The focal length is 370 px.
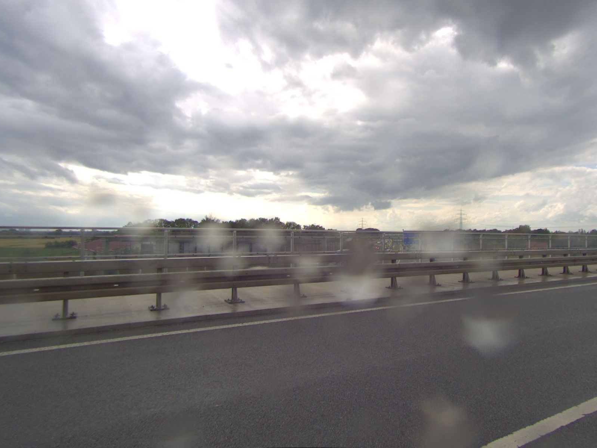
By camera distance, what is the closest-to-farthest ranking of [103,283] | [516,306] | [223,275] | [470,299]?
1. [103,283]
2. [223,275]
3. [516,306]
4. [470,299]

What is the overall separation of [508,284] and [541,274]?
8.84 ft

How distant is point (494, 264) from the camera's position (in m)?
10.2

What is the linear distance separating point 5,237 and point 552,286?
12.8 metres

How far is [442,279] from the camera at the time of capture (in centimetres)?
968

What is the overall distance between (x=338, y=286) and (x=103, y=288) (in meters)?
4.72

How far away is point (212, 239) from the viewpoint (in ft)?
138

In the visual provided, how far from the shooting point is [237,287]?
8108 mm

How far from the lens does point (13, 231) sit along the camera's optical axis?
313 inches

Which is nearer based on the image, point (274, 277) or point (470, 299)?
point (274, 277)

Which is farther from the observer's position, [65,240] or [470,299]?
[65,240]

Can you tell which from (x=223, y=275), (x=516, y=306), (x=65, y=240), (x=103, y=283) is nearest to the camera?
(x=103, y=283)

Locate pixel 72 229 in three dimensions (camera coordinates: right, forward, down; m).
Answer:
(-5.04, 8.34, 0.11)

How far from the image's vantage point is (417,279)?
9.87 m

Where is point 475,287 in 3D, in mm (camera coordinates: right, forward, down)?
(4397, 9019, 1510)

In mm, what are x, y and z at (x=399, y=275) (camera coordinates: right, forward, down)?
(2870, 10310, 1403)

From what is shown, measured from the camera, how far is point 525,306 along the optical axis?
7.00 m

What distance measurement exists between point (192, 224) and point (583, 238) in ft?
69.1

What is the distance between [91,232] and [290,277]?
16.1 ft

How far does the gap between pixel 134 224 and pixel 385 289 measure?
618 cm

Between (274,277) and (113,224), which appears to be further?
(113,224)

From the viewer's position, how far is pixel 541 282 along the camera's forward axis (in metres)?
10.4

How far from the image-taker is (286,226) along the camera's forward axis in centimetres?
1093
